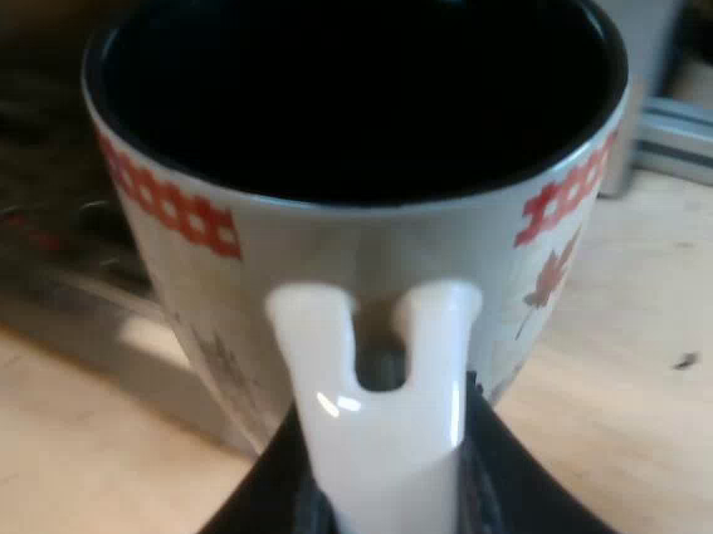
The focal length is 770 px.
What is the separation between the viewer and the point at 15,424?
13.98 inches

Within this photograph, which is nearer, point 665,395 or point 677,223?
point 665,395

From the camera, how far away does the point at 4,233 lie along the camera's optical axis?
365 mm

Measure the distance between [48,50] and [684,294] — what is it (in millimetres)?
350

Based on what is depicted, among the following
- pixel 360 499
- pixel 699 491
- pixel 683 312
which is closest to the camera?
pixel 360 499

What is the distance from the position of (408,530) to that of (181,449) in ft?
0.897

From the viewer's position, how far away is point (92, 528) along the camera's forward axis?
0.316 metres

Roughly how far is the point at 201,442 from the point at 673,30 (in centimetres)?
35.1

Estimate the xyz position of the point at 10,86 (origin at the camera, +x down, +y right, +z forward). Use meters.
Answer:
(-0.100, -0.191, 0.436)

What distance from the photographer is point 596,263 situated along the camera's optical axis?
407mm

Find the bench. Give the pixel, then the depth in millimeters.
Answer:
[663,383], 351 millimeters

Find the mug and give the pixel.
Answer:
(361,239)

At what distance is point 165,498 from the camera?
12.76 inches

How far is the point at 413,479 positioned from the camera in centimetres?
8.5

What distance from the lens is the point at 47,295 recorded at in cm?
33.6

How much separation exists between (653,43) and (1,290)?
0.344 metres

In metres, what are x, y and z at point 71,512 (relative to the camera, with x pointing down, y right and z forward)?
(0.102, -0.118, 0.322)

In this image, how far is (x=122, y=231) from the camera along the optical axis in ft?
1.190

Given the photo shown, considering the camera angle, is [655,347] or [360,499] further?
[655,347]
